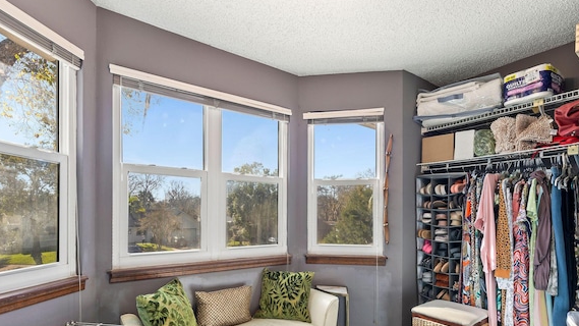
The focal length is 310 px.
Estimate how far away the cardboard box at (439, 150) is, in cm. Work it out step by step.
Edge pixels: (421, 148), (454, 148)
Actual size ≈ 28.6 cm
Size in the image = 454 - 421 = 33 px
Distance = focal length × actual size / size in the image = 310 × 28.6 / 33 = 268.7 cm
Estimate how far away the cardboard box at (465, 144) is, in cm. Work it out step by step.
Edge pixels: (464, 130), (464, 159)
Actual size ≈ 23.4 cm
Size in the image = 159 - 130 = 29 px
Distance = focal length × actual size / size in the image = 310 × 23.4 / 29 = 250.1 cm
